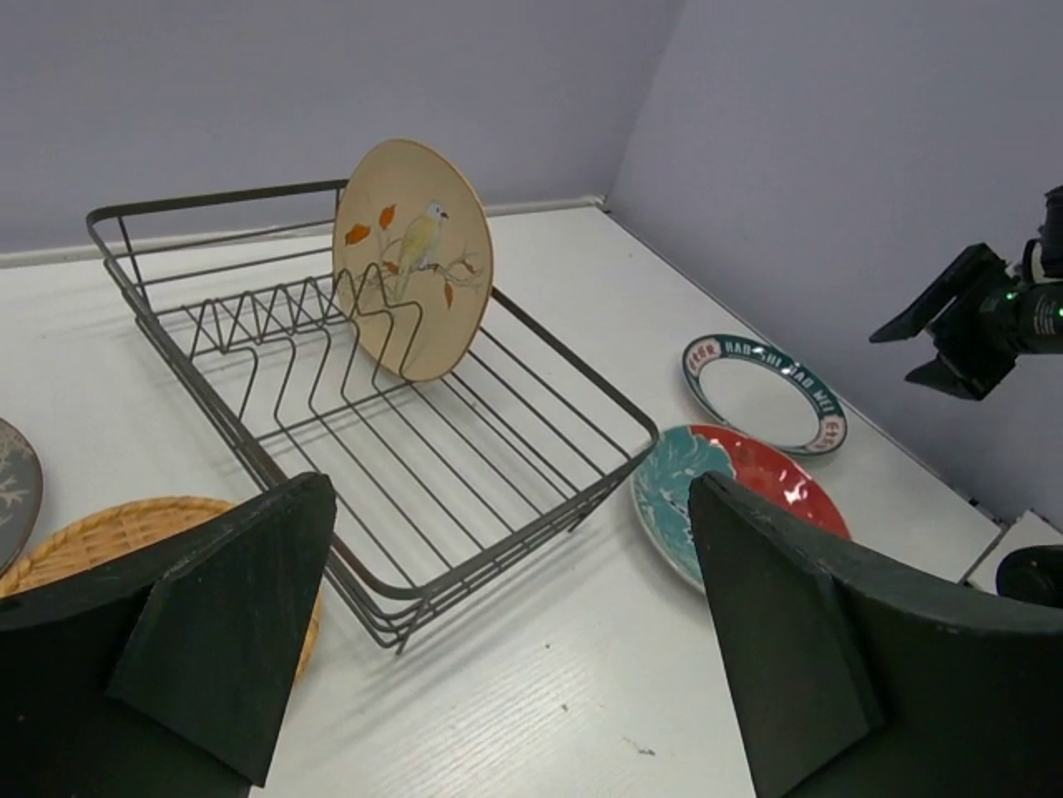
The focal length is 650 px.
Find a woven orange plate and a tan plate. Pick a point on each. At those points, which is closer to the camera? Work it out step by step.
Woven orange plate: at (120, 531), depth ≈ 40.9 cm
Tan plate: at (411, 236), depth ≈ 55.8 cm
Compare the depths: 40.9 < 55.8
Closer: woven orange plate
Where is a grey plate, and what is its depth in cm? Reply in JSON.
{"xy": [20, 466], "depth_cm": 42.0}
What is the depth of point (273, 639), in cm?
11.5
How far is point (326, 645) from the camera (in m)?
0.41
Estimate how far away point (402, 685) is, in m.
0.41
